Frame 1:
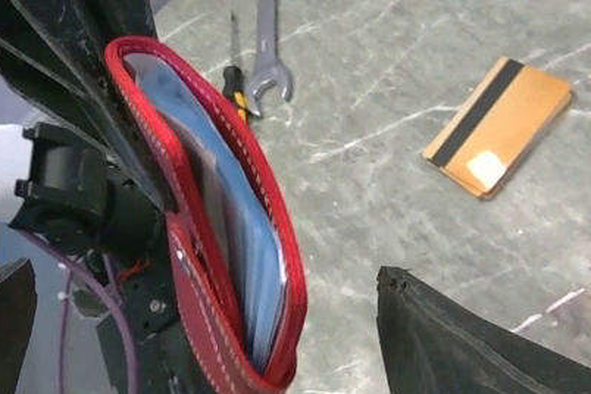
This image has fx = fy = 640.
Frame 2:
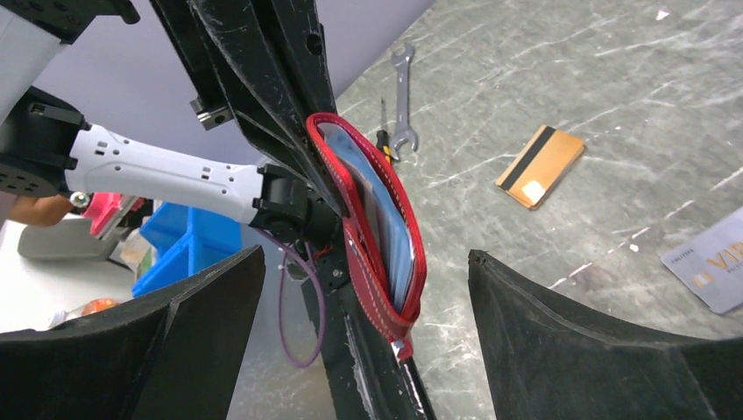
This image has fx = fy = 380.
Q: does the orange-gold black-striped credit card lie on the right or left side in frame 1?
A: Right
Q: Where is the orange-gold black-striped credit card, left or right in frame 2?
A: Right
